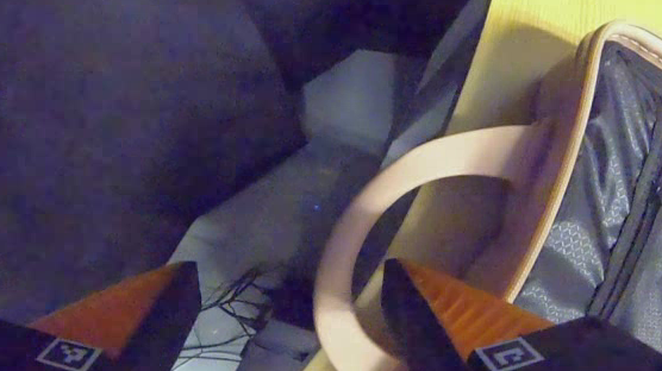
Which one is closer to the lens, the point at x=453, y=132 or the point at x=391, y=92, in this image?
the point at x=453, y=132
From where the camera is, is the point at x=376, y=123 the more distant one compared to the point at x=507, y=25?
yes
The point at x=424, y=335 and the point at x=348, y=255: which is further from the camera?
the point at x=348, y=255
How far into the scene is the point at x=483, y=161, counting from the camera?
roughly 16.4 cm
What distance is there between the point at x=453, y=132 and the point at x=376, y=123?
roughly 82.6 cm
